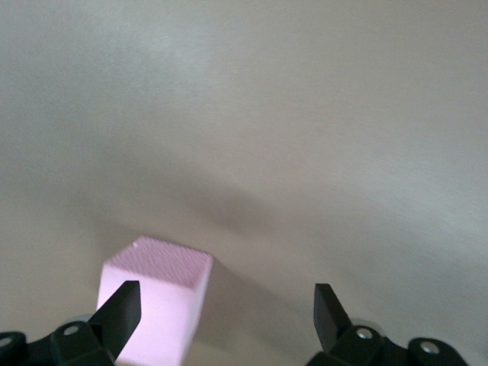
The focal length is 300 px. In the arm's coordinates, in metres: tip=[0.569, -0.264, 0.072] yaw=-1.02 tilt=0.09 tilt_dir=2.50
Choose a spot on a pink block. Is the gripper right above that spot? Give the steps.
Pink block: at (171, 272)
Spot straight below the gripper: (241, 252)
Offset right in the picture ~ -0.042 m
Offset up in the picture ~ 0.002 m
Picture right, in the arm's axes = (cos(yaw), sin(yaw)) = (cos(-1.02), sin(-1.02)) = (0.523, -0.852)
Picture up, in the arm's axes = (-sin(yaw), cos(yaw)) = (0.852, 0.523)
Move = offset right * picture right + offset up * picture up = -0.042 * (0.523, -0.852) + 0.002 * (0.852, 0.523) = (-0.020, 0.037) m
Target = tip + move = (0.569, -0.264) + (-0.020, 0.037) = (0.549, -0.227) m
Length of the move = sqrt((-0.020)**2 + 0.037**2) = 0.042 m
Lined up (within 0.02 m)? 0.042 >= 0.02, so no
